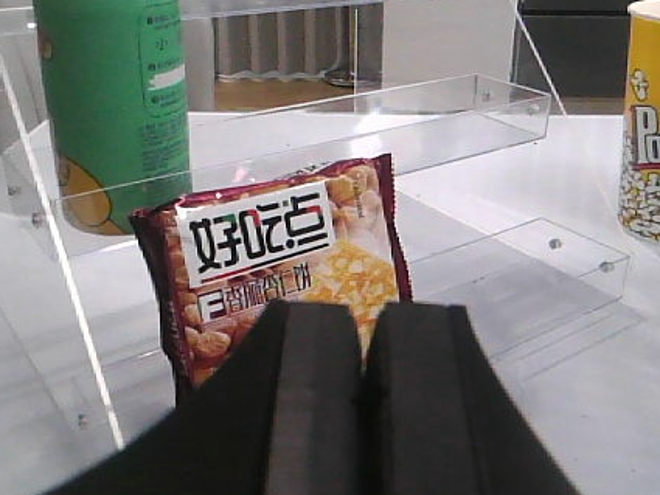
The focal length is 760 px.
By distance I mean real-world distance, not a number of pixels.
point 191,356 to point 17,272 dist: 0.266 metres
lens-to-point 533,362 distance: 0.459 metres
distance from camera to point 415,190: 0.704 metres
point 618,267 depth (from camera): 0.560 metres
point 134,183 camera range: 0.370 metres
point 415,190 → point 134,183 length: 0.378 metres
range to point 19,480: 0.380 metres
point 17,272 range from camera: 0.567 metres
